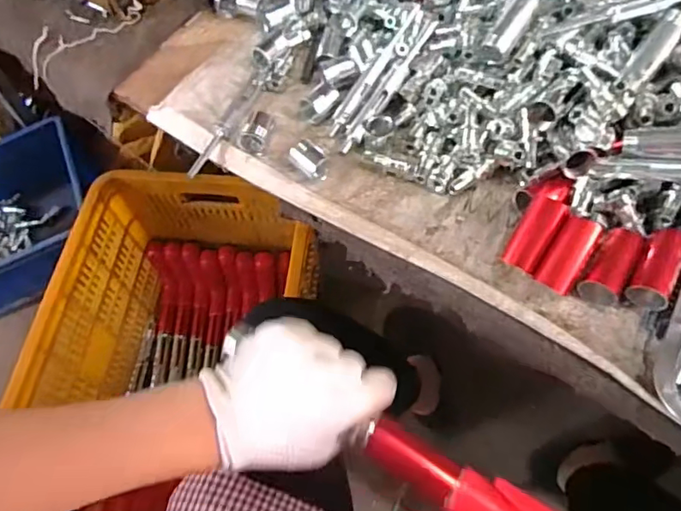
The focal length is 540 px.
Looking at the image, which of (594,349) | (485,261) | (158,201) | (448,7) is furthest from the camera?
(158,201)

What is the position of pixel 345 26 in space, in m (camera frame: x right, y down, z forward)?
(0.005, -0.250, 0.589)

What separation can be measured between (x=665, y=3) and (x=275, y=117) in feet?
1.15

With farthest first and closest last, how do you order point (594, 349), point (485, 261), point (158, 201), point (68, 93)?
point (158, 201)
point (68, 93)
point (485, 261)
point (594, 349)

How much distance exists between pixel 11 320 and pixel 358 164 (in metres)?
0.92

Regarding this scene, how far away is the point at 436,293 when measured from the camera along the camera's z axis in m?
0.46

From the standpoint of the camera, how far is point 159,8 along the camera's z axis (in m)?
0.65

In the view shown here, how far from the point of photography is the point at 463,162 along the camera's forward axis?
0.50m

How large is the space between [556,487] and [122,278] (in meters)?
0.79

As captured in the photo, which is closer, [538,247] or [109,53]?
[538,247]

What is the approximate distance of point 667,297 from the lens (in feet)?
1.35

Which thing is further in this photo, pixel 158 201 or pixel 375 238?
pixel 158 201

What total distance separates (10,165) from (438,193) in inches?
41.62

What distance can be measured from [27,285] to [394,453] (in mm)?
993

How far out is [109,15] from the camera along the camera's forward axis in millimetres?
639

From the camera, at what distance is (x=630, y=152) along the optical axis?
44.9cm

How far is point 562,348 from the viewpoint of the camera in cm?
41.6

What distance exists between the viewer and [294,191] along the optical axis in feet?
1.65

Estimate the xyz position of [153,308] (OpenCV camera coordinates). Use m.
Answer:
(-0.368, 0.104, 1.063)

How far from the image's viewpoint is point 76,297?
0.83 m

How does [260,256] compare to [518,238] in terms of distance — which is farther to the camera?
[260,256]

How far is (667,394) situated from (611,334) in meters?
0.06

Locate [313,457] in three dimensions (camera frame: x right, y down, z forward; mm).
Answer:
(-17, 129, 345)
